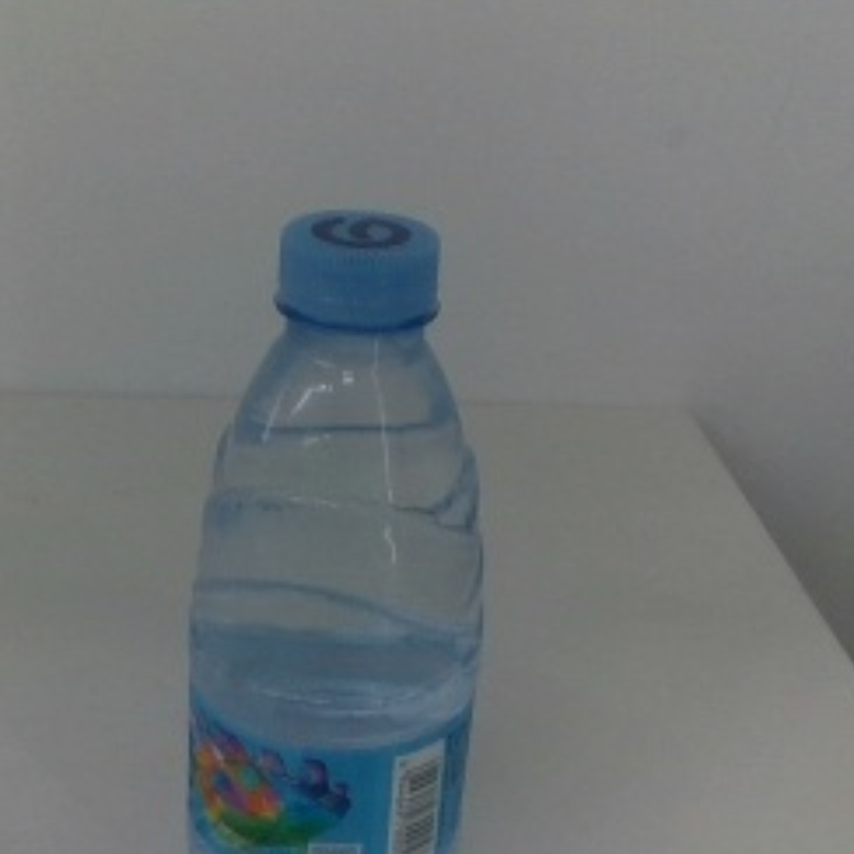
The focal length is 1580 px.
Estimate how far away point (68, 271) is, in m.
0.611
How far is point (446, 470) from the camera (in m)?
0.332
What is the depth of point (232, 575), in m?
0.335
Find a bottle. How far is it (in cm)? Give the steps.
Position in the image: (334, 593)
Endpoints: (196, 565), (478, 594)
Apparent span = √((478 − 196)² + (594 − 565)²) = 283 px
Real span ≈ 6.1 cm
Distance from the camera = focal length × real span / apparent span = 1580 × 6.1 / 283 = 34.1 cm
